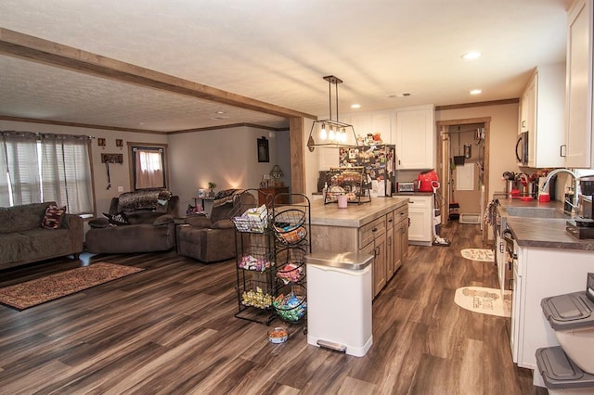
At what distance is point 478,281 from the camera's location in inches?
154

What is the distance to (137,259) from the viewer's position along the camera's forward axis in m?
5.57

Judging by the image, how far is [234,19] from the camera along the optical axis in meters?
2.36

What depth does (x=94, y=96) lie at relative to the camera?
4.64 metres

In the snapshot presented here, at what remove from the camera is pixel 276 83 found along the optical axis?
4.11 m

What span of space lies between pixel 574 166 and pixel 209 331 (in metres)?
3.02

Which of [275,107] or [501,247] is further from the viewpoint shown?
[275,107]

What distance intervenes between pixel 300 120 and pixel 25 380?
5226 mm

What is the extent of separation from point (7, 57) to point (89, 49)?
815 mm

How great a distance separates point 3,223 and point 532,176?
25.1 ft

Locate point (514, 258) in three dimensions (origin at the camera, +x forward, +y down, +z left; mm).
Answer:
(2359, 418, -1497)

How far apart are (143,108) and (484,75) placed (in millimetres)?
4907

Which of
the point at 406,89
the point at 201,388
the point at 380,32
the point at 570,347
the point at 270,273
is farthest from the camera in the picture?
the point at 406,89

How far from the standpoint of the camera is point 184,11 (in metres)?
2.22

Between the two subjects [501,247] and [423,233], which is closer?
[501,247]

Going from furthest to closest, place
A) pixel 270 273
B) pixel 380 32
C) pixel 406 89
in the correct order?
pixel 406 89
pixel 270 273
pixel 380 32

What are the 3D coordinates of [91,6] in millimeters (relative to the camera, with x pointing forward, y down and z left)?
(2117, -1177, 1269)

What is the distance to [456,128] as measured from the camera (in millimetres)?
7934

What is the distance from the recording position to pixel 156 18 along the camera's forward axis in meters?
2.30

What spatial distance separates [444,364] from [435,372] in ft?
0.40

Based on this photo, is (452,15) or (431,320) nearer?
(452,15)

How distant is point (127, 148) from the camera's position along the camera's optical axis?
7836 millimetres

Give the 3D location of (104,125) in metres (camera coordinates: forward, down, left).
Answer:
(7.21, -1.51, 4.05)
